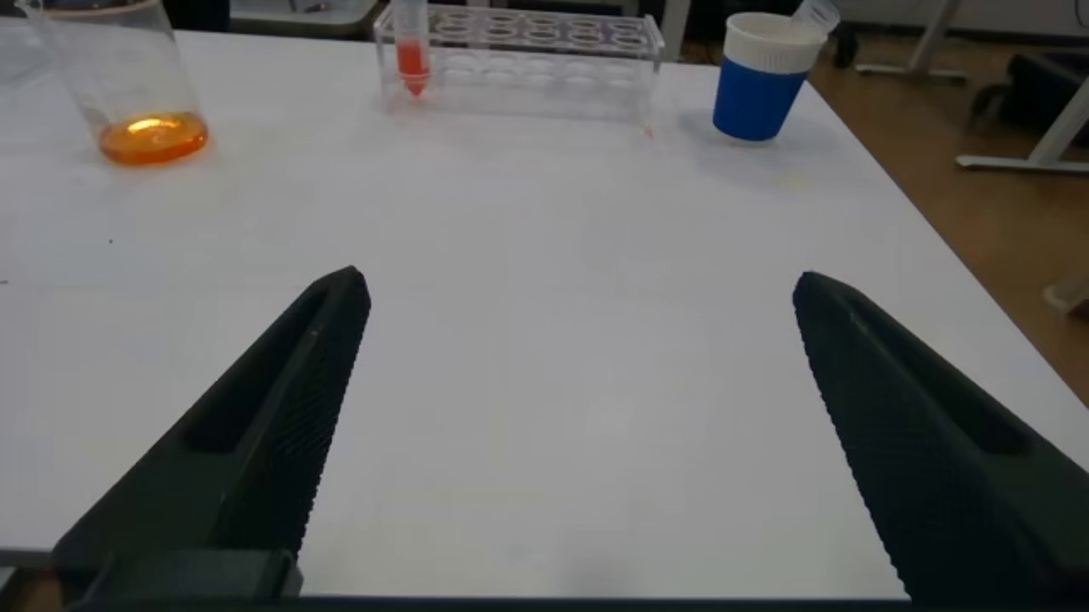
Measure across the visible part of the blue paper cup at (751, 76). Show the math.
True size ~ 6.6 cm
Opposite edges: (719, 71), (802, 84)
Size in the image = sqrt((802 - 719)**2 + (84 - 71)**2) = 84 px
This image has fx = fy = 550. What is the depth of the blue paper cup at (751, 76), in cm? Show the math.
Depth = focal length * true size / size in the image = 550 * 6.6 / 84 = 43.2 cm
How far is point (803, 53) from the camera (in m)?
0.425
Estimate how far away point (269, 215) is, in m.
0.380
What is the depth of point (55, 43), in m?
0.351
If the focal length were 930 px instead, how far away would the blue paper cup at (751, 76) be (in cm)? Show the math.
Depth = focal length * true size / size in the image = 930 * 6.6 / 84 = 73.1 cm
